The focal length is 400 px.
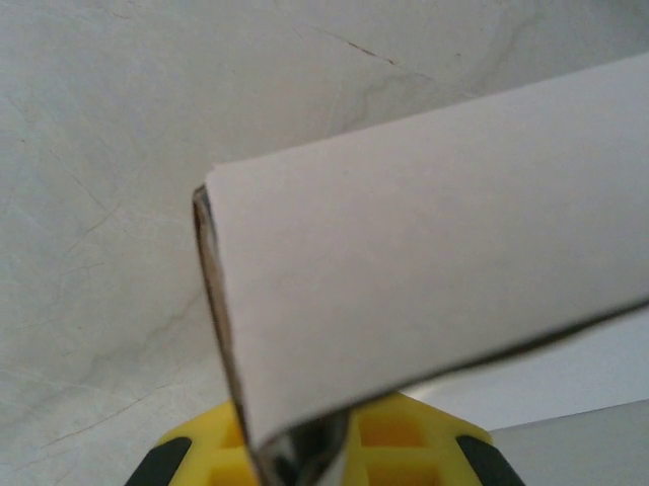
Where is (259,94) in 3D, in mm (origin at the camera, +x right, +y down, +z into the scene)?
(-20, -49, 131)

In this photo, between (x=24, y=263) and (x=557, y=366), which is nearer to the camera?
(x=24, y=263)

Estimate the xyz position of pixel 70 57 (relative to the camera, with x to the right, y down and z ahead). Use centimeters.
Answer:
(-7.8, -5.9, 12.3)

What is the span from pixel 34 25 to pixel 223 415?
132 millimetres

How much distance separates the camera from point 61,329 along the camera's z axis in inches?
4.81

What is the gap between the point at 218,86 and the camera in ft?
0.424

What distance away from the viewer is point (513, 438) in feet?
0.466

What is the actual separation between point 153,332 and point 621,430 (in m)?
0.172

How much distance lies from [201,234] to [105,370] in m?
0.052

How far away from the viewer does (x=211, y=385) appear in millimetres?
128

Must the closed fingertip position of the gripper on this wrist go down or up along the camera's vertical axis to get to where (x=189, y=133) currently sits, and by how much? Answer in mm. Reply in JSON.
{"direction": "up", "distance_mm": 71}

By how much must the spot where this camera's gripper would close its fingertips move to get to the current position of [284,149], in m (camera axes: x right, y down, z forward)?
(-0.012, -0.067, 0.039)

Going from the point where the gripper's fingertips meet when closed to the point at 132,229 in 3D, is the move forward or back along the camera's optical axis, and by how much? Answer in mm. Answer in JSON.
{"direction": "forward", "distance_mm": 33}

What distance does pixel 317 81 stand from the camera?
0.134 m

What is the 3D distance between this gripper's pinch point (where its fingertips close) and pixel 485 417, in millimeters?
81

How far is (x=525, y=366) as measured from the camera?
0.145 meters

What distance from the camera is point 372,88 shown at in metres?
0.136

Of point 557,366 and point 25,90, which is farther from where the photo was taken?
point 557,366

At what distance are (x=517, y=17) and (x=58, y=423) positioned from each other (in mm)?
207

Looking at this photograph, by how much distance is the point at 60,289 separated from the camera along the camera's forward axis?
0.401 ft

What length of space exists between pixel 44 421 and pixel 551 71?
8.22 inches

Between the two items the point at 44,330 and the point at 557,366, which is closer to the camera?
the point at 44,330

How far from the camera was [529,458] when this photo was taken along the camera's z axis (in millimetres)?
142

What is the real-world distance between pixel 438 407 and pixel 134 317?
107 millimetres

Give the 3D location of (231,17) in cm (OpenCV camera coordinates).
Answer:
(-2.9, -7.5, 13.0)
